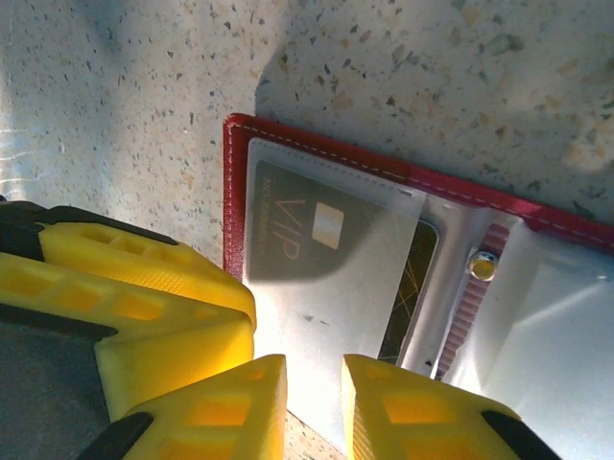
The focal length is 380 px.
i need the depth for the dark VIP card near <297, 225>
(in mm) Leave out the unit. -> 105
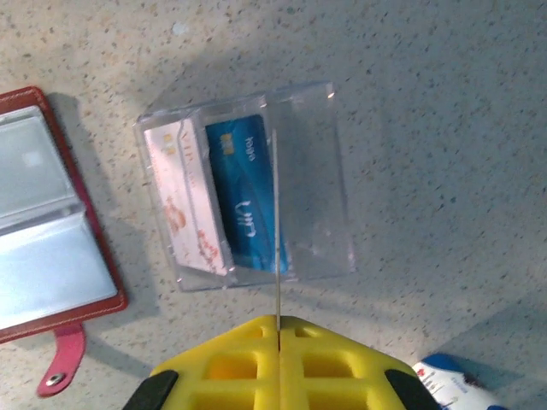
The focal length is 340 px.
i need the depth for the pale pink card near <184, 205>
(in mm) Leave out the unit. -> 201
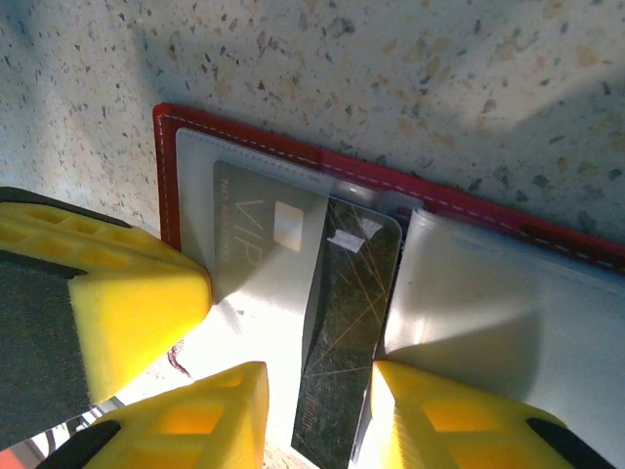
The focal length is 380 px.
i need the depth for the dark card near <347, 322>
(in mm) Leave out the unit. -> 91
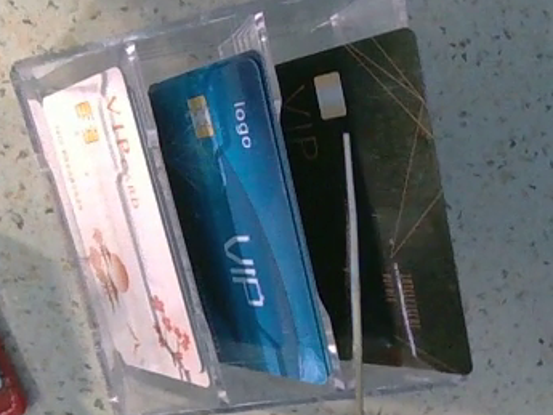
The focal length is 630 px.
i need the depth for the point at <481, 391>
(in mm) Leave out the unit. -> 220
